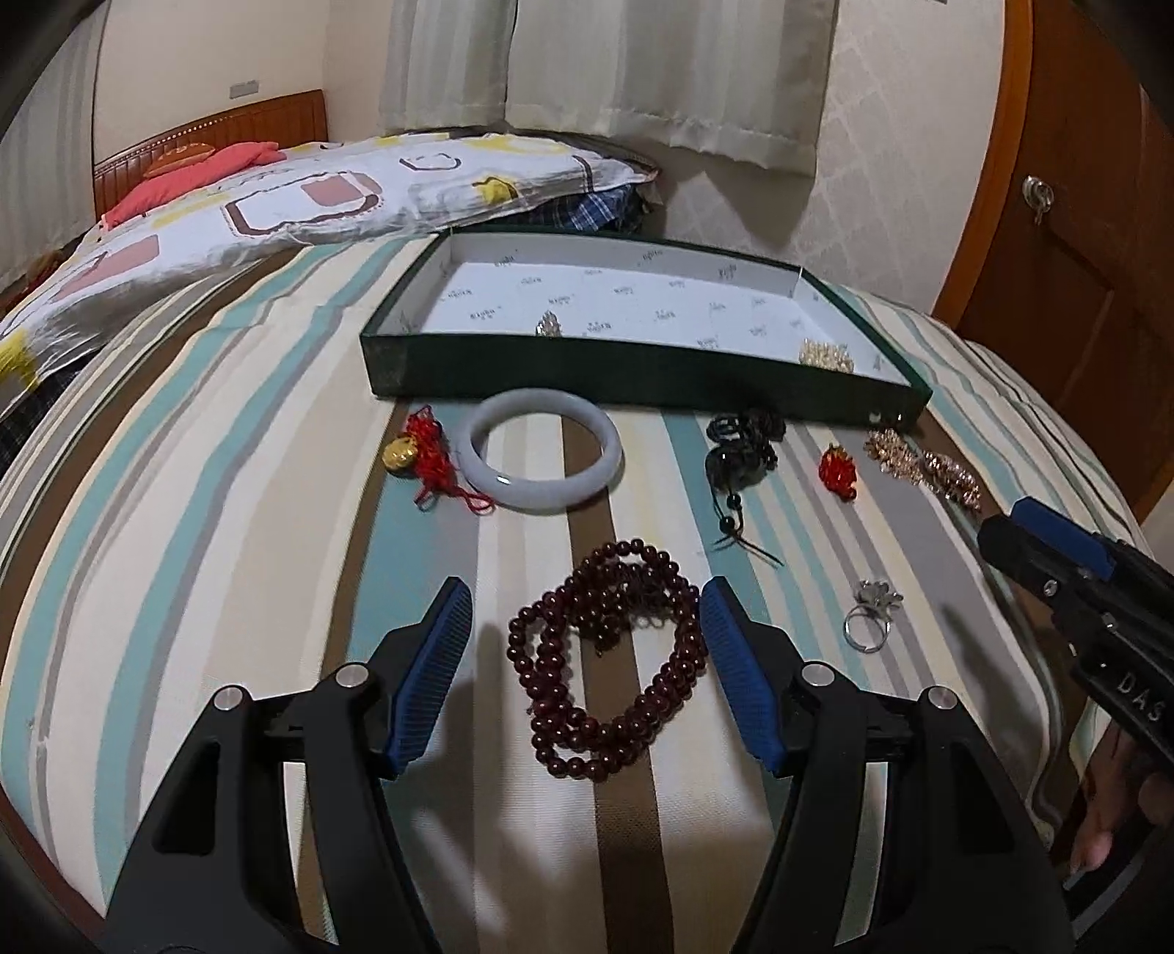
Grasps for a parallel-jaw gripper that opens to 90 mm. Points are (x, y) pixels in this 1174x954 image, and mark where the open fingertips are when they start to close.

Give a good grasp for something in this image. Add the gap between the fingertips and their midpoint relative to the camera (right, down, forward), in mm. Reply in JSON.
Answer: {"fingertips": [[869, 570], [875, 636]], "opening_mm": 32, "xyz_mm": [112, 51, 148]}

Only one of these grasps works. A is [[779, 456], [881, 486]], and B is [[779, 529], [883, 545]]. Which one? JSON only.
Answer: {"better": "A", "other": "misses"}

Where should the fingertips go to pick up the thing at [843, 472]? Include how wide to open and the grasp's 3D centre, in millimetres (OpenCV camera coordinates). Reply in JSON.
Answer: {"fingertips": [[787, 464], [875, 481]], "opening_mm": 55, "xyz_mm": [123, 0, 201]}

